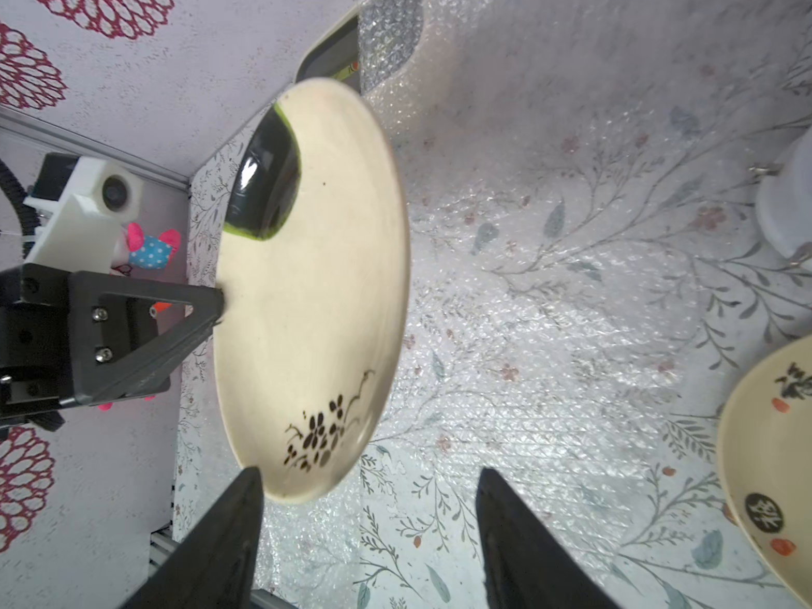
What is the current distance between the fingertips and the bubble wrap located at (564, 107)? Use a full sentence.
From the end effector fingertips to the bubble wrap located at (564, 107) it is 32.4 centimetres.

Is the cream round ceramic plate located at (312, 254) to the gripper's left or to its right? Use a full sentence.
Aligning the TCP with the cream round ceramic plate located at (312, 254) requires a shift to the left.

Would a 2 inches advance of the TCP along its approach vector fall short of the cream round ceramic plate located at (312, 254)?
yes

